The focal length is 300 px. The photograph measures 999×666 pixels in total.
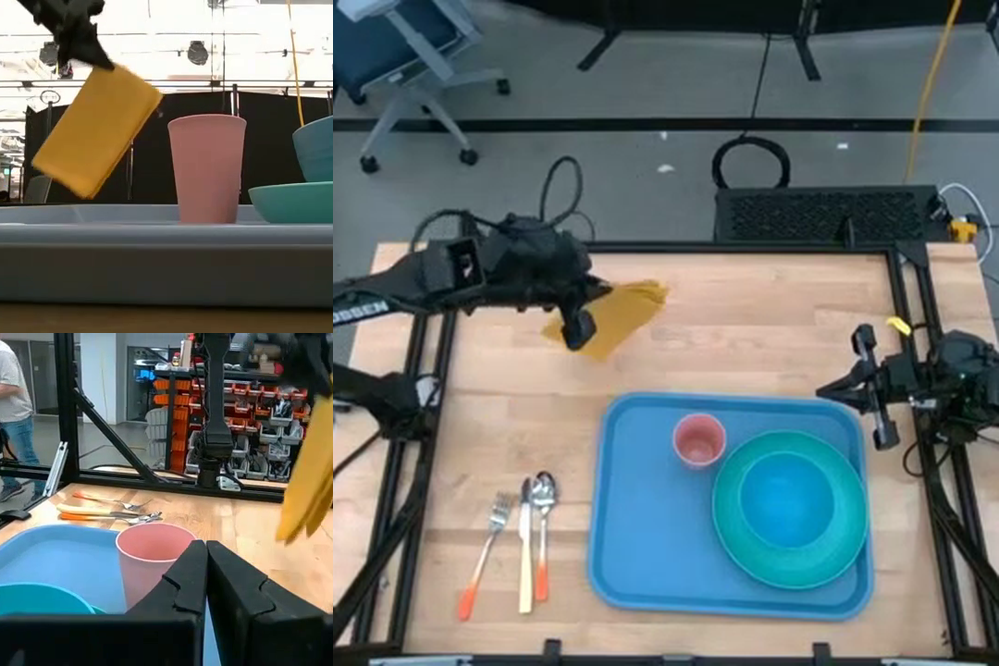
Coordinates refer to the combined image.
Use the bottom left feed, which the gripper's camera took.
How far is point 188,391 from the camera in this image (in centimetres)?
270.1

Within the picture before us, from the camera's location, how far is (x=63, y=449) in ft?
2.507

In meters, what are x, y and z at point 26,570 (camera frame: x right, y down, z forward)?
(-0.199, 0.101, 0.429)

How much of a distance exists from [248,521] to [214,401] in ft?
0.961

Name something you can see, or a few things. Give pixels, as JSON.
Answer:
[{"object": "person", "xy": [7, 388]}]

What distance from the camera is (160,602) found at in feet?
0.203

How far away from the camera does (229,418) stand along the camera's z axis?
2.556 metres

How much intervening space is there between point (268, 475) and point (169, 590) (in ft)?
8.689

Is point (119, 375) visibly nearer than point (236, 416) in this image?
No

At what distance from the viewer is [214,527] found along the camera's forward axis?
0.593m

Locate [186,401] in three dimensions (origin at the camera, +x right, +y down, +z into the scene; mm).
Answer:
(184, -896, 2724)

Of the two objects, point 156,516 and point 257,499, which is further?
point 257,499

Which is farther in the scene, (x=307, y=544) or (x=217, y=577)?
(x=307, y=544)

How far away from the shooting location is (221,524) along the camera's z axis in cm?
61.4

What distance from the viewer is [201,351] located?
69.4 centimetres

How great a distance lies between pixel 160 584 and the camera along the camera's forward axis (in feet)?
0.232

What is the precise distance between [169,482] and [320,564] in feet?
1.361

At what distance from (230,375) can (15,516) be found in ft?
7.491
